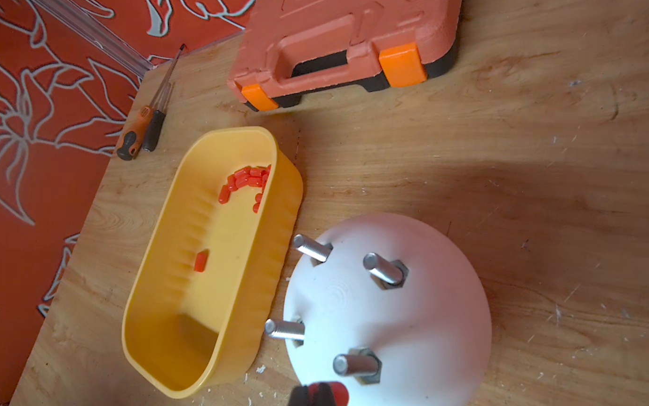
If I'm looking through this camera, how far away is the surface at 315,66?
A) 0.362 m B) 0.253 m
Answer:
A
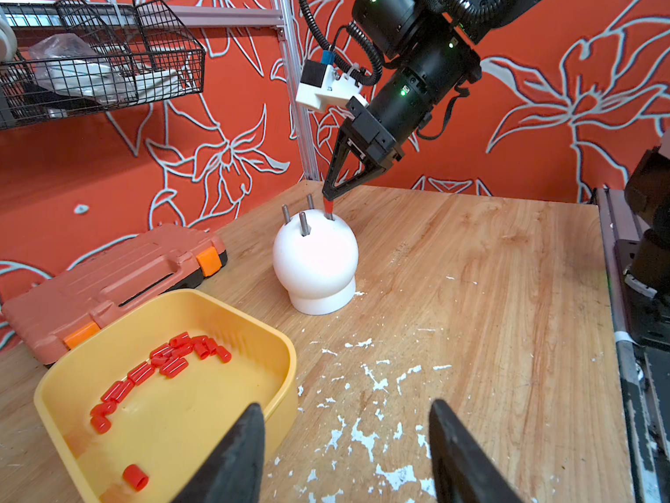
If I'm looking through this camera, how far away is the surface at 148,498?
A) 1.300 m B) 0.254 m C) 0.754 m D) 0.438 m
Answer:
B
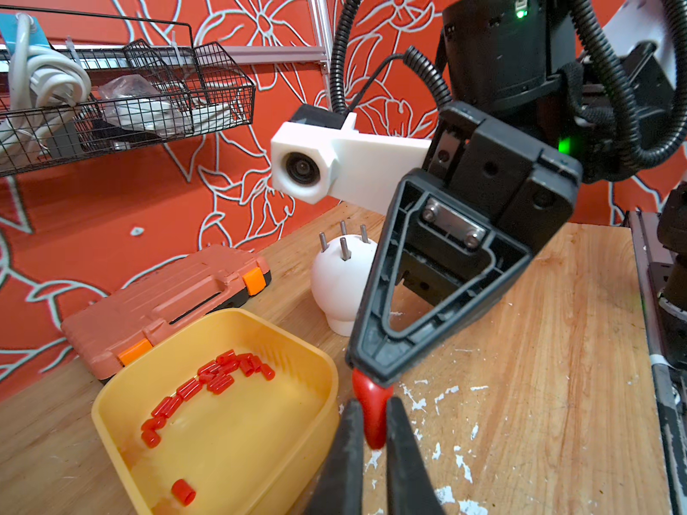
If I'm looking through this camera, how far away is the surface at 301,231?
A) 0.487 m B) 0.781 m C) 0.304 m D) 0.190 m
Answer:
B
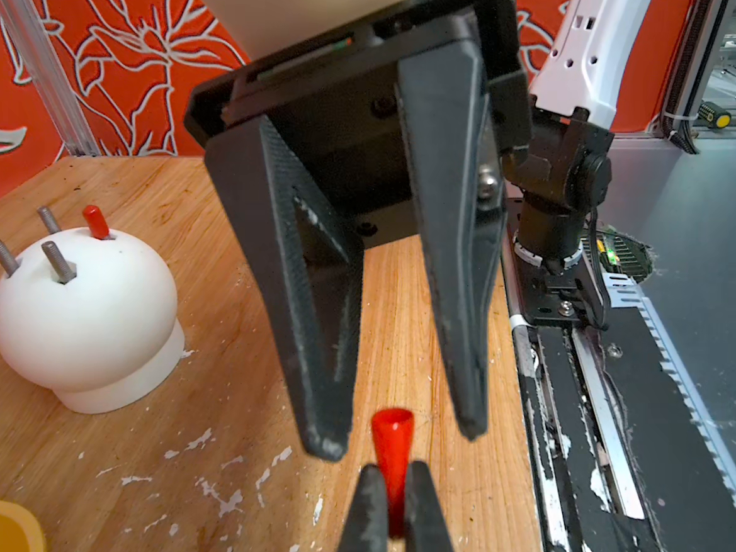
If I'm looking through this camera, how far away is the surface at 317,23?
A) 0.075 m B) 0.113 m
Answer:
B
